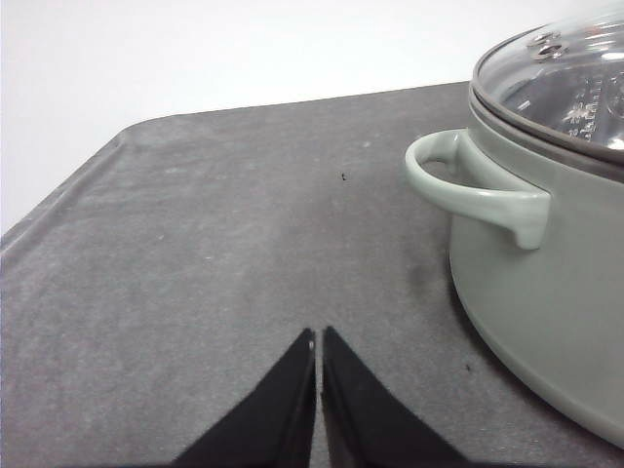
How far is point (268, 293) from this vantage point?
329mm

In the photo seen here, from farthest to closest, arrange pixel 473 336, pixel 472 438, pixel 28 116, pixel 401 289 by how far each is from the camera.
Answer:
pixel 28 116
pixel 401 289
pixel 473 336
pixel 472 438

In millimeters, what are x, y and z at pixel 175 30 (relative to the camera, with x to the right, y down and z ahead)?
(-224, -303, 666)

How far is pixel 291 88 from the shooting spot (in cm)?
70.8

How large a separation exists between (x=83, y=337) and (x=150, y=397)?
86 millimetres

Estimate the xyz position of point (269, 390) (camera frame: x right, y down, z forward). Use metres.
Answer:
(-0.011, 0.032, 0.091)

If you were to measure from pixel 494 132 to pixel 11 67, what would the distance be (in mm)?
785

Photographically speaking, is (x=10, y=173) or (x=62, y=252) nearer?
(x=62, y=252)

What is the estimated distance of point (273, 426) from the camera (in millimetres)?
78

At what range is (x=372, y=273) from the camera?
335 mm

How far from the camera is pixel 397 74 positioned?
27.42 inches

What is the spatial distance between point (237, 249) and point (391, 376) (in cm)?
18.6

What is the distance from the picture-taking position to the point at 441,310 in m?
0.294

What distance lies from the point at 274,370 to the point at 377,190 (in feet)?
1.164

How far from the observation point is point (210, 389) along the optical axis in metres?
0.264

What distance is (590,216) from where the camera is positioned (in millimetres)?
151

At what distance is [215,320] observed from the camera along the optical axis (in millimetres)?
312

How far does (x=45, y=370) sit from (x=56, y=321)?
0.051 metres

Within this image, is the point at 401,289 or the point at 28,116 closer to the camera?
the point at 401,289

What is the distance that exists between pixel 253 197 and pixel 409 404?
0.285 metres

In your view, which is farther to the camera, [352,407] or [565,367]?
[565,367]

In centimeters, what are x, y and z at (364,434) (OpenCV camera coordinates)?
(0.7, 3.4, 7.6)

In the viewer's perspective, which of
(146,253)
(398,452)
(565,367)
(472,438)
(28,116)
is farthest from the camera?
(28,116)
